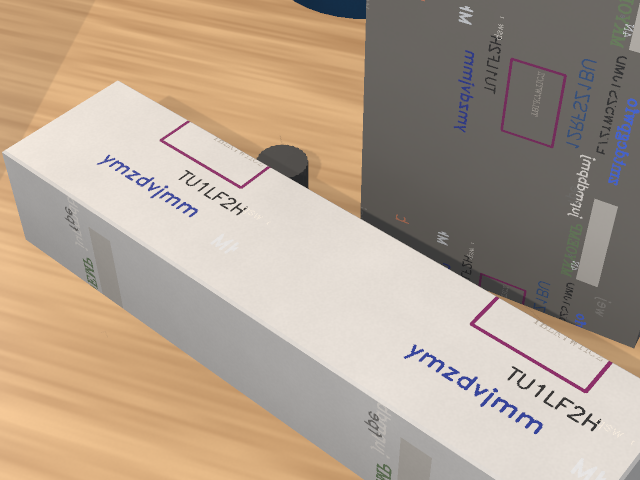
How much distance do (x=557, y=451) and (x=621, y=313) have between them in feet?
0.252

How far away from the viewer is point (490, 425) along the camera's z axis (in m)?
0.259

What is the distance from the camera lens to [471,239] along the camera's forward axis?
1.085 feet

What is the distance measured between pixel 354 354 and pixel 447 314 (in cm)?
2.8

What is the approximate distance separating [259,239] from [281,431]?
0.054 meters

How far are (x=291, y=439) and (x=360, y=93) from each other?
158mm

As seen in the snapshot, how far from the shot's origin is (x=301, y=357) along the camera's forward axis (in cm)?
27.9

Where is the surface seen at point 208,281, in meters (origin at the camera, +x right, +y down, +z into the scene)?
(-0.030, 0.011, 0.293)

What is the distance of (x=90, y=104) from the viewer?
0.348 meters

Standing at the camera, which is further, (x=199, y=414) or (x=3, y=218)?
(x=3, y=218)

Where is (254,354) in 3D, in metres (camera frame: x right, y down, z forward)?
(-0.018, 0.031, 0.295)

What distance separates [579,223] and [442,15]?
0.070 m

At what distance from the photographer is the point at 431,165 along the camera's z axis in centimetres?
32.0

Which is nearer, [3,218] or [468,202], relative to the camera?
[468,202]

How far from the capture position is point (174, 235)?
12.03 inches

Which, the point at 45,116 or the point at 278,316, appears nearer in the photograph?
the point at 278,316

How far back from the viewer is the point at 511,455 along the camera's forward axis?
9.98 inches

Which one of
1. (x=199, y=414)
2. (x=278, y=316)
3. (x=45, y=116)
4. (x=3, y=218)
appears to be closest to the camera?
(x=278, y=316)

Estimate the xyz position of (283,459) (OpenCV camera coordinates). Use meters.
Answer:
(-0.010, 0.060, 0.299)

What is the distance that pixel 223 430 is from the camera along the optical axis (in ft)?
1.003

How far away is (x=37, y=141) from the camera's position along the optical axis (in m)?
0.335

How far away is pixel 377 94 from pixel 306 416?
0.093 metres

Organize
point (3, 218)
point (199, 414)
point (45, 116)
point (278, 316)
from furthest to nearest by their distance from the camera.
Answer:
1. point (45, 116)
2. point (3, 218)
3. point (199, 414)
4. point (278, 316)
